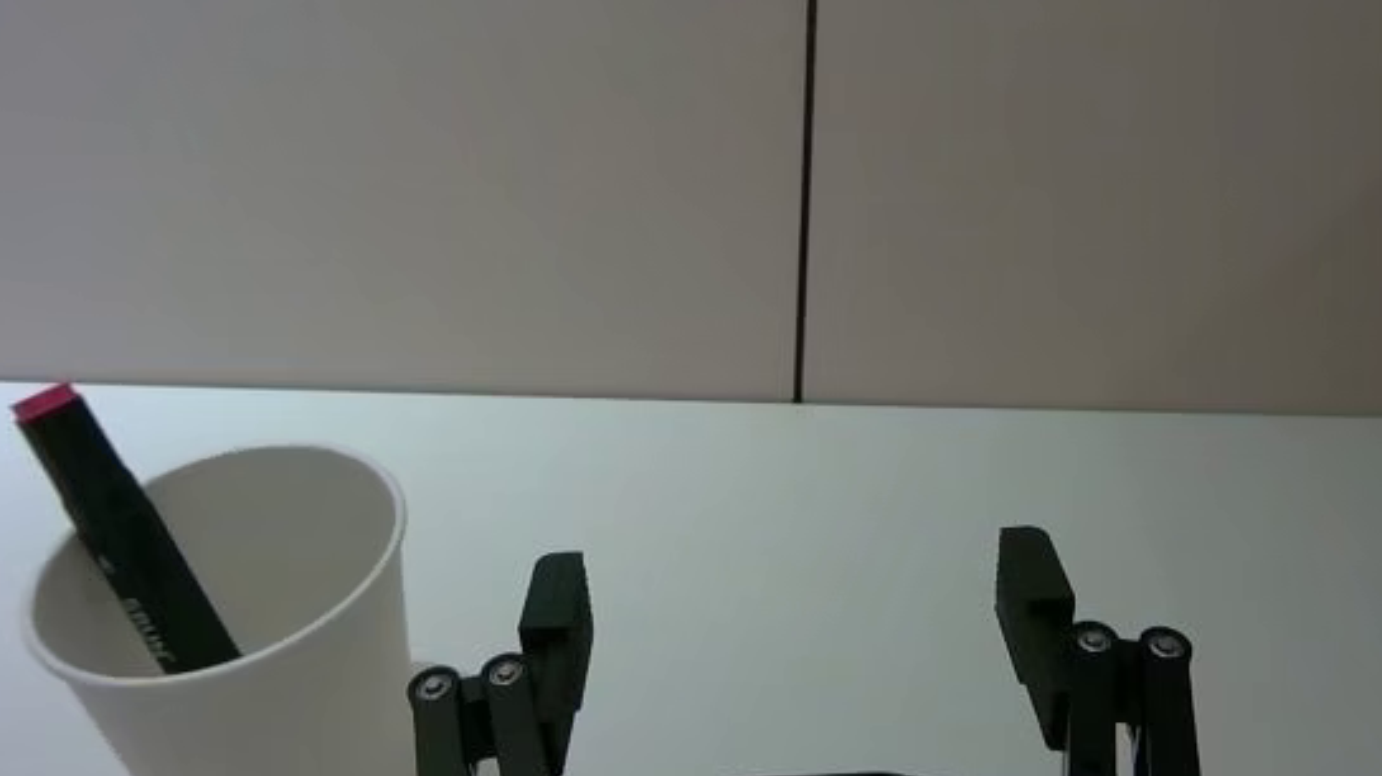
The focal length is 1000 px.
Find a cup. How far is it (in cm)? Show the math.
Position in the image: (272, 756)
Edge pixels: (56, 674), (408, 662)
Size in pixels = sqrt((408 - 56)**2 + (674 - 662)**2) = 352 px
Physical size ~ 8.4 cm
Depth = focal length * physical size / size in pixels = 1000 * 8.4 / 352 = 23.9 cm
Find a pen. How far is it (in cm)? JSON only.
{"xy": [125, 536], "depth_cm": 26.1}
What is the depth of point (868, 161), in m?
0.455
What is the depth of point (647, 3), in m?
0.421
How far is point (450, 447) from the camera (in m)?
0.479
